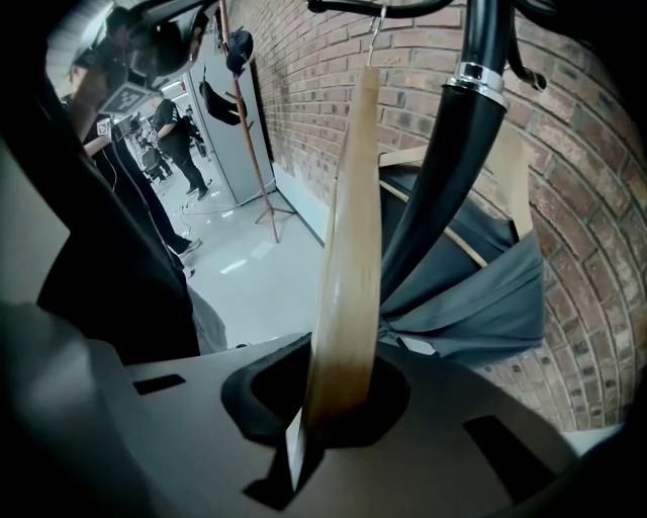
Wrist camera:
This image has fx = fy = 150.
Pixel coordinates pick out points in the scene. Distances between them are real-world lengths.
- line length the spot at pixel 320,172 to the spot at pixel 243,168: 1.020 m
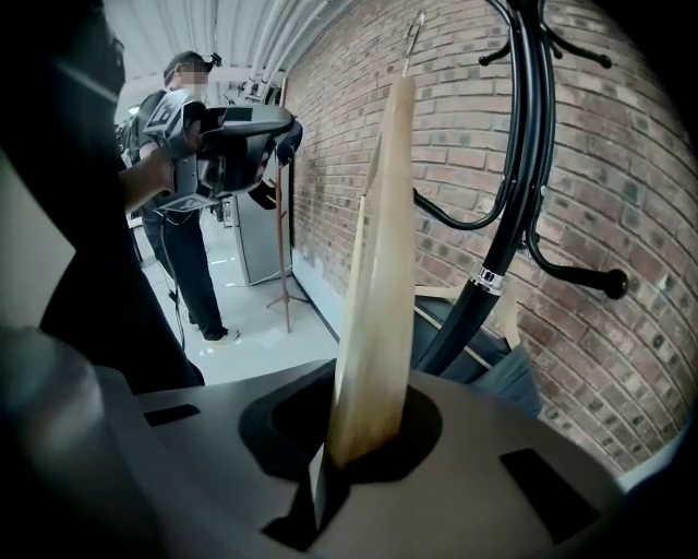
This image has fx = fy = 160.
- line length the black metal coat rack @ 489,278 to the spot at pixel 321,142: 1.244 m
